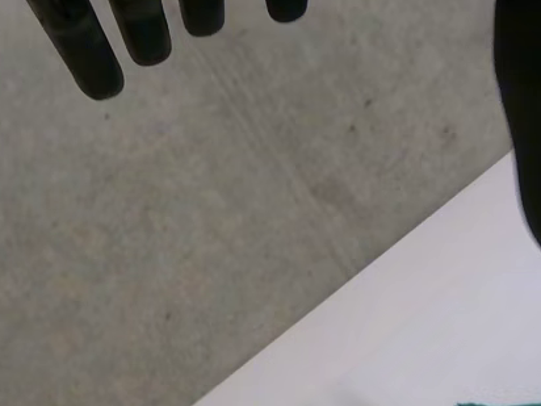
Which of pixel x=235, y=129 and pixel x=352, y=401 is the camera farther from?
pixel x=235, y=129
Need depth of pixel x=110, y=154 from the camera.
about 22.3 inches
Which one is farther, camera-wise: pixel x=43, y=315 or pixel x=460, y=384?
pixel x=43, y=315
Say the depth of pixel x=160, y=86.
about 22.8 inches
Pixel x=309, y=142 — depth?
about 24.6 inches
